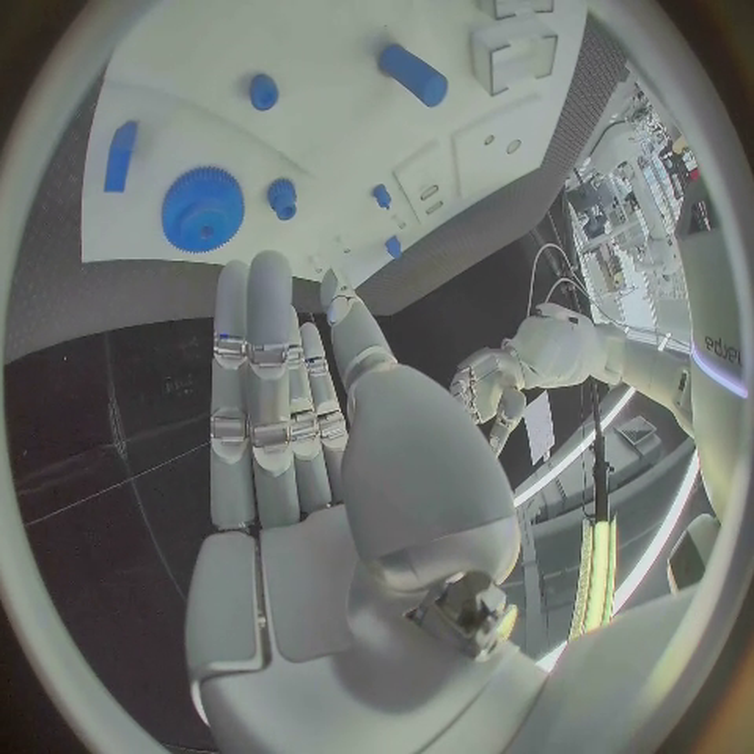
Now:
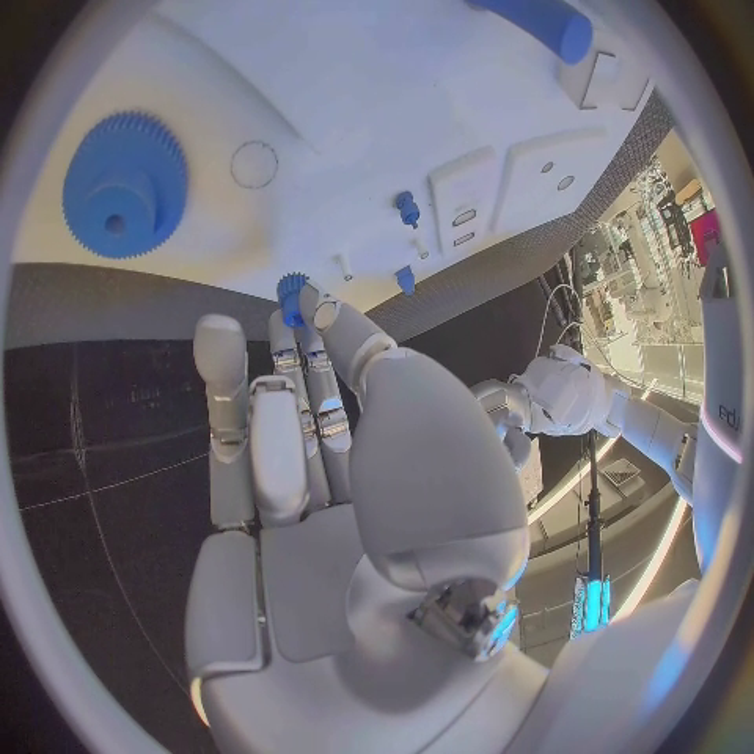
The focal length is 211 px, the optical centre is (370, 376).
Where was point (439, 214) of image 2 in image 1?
[407, 194]
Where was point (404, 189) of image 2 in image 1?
[378, 183]
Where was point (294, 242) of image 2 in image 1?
[307, 232]
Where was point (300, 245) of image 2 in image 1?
[311, 233]
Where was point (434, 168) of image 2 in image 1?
[397, 164]
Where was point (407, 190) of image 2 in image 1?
[381, 183]
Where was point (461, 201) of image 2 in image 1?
[422, 182]
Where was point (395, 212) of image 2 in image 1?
[373, 200]
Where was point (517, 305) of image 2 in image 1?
[512, 261]
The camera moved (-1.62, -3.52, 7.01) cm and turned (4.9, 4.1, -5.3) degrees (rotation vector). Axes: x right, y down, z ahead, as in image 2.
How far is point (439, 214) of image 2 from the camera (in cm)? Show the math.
In image 1: (407, 194)
Lens distortion: too large to triangulate
Estimated depth ≈ 15.1 cm
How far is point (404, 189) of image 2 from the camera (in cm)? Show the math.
In image 1: (378, 183)
Lens distortion: too large to triangulate
Estimated depth ≈ 12.5 cm
